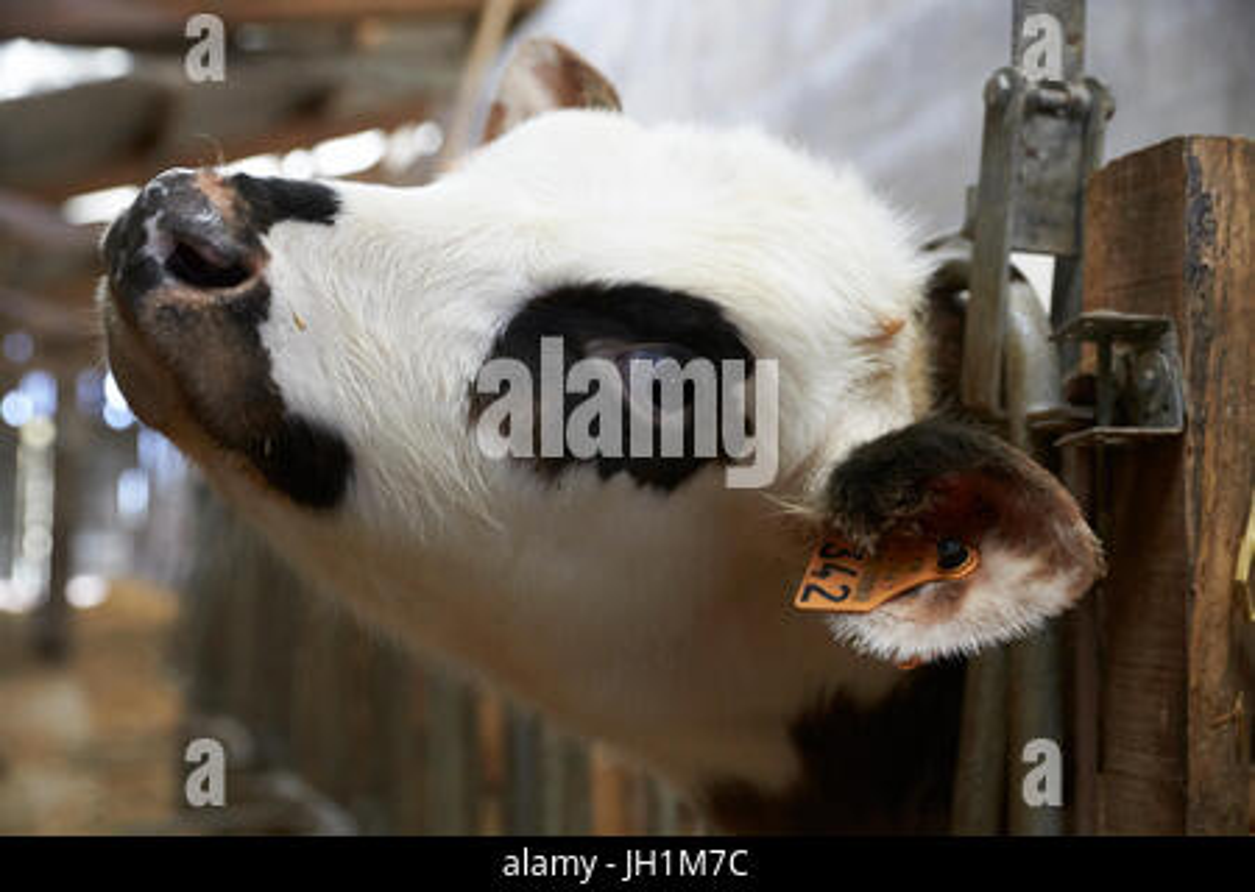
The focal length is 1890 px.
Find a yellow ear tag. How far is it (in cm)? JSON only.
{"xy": [874, 572], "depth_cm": 71.6}
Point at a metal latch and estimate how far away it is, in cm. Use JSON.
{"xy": [1128, 380], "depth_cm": 72.3}
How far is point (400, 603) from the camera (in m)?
0.787
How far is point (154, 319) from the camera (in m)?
0.705
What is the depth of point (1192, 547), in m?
0.691
